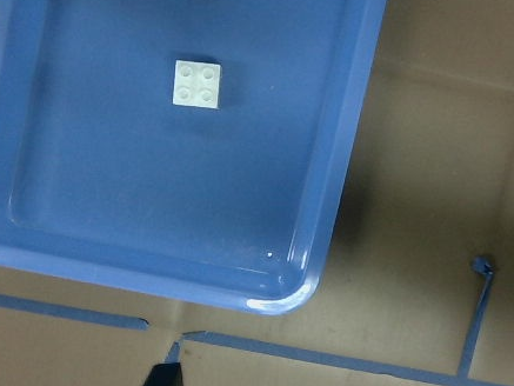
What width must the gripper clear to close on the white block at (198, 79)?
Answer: Roughly 32 millimetres.
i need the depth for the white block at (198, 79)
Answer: Roughly 395 millimetres.
